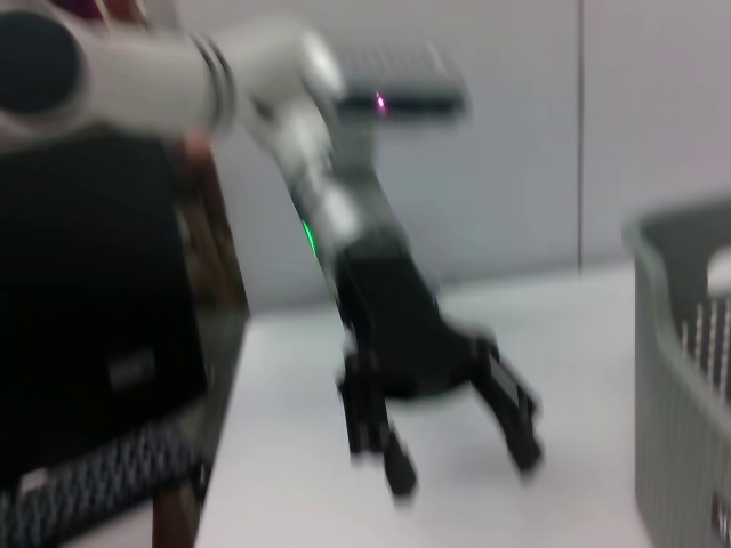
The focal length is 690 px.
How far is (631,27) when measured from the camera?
69.8 cm

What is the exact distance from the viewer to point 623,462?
51.0 cm

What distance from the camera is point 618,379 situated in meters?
0.60

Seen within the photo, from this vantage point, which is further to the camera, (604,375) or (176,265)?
(176,265)

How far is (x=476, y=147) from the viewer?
74.5 cm

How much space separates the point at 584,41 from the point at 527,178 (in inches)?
5.84

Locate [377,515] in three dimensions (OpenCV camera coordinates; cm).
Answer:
(0.3, 17.0, 49.9)

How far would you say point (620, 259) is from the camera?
0.81 meters

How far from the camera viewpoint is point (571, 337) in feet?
2.20

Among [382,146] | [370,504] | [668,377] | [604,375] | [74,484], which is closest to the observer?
[668,377]

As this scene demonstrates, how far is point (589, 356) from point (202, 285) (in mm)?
2114

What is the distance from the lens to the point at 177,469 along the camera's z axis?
86.8 centimetres

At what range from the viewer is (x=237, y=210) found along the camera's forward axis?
30.31 inches

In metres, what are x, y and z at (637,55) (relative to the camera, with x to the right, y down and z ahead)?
(0.269, -0.227, 0.710)

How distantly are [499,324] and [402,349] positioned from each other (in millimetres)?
332

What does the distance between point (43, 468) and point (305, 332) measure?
0.34 m

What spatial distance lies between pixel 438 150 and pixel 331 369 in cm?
26.1

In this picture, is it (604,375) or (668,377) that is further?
(604,375)

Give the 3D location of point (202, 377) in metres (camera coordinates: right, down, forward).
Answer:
(-0.207, 0.120, 0.846)

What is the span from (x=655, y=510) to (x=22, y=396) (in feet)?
2.05

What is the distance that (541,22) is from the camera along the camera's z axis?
69.4 centimetres

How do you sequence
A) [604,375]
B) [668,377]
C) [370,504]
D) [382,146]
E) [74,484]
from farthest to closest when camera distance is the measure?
[74,484]
[382,146]
[604,375]
[370,504]
[668,377]

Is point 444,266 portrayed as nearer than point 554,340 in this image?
No
